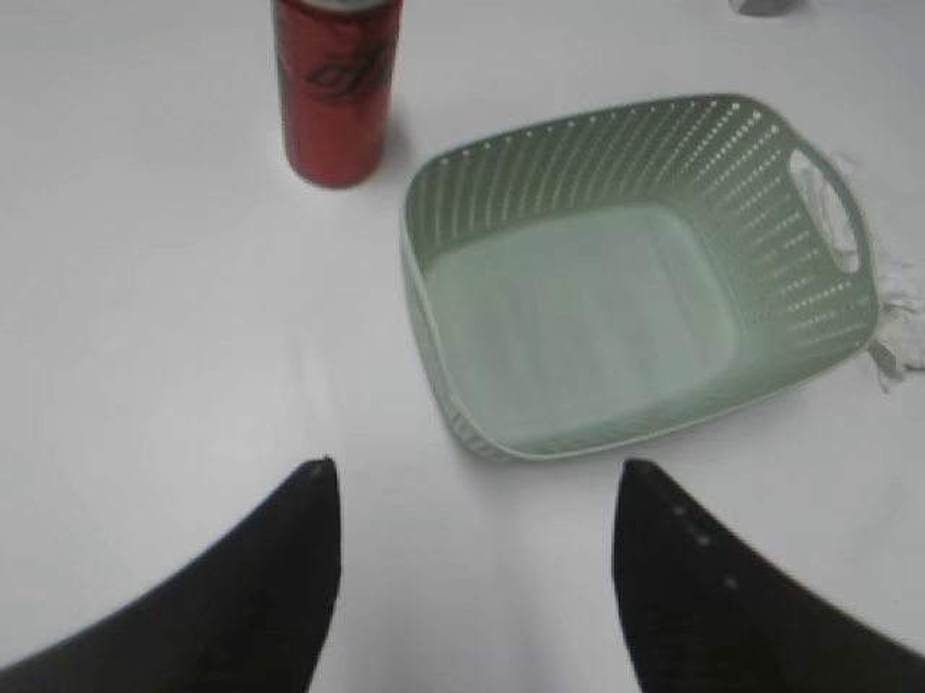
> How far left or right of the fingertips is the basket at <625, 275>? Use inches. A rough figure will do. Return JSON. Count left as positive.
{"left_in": -3}
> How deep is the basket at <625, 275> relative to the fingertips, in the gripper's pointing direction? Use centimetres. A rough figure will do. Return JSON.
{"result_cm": 29}
